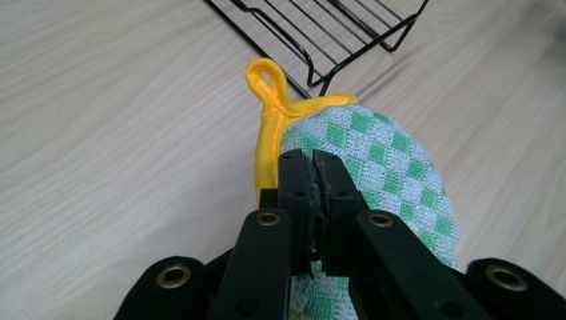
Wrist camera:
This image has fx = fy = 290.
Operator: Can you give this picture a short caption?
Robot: Gripper over a checkered pad
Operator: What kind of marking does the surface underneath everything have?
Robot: It has a pale, streaky wood-grain look.
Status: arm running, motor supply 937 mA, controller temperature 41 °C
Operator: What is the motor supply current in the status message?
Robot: 937 mA
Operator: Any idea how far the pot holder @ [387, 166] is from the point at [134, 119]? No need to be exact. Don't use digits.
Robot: eighteen centimetres
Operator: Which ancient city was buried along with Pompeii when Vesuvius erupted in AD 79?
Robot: Herculaneum
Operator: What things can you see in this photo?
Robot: There is a black gripper, a green and white checkered fabric pad with yellow trim, and a black wire rack on a pale surface.
